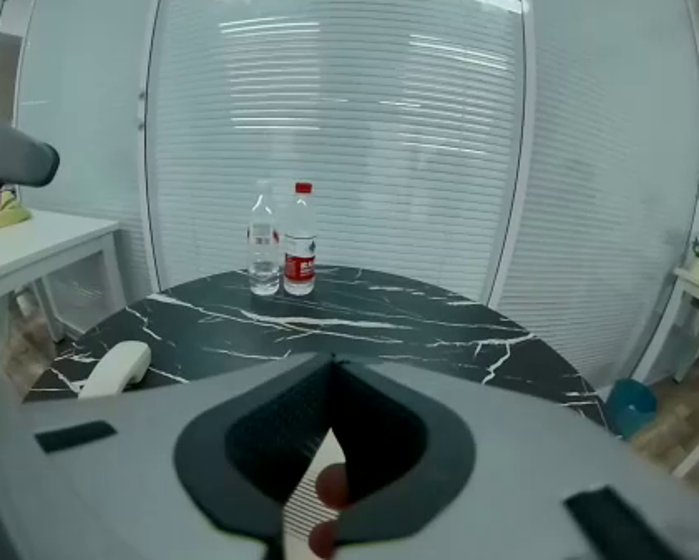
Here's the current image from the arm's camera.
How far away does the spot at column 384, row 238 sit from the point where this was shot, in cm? 66.3 cm
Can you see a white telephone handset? yep
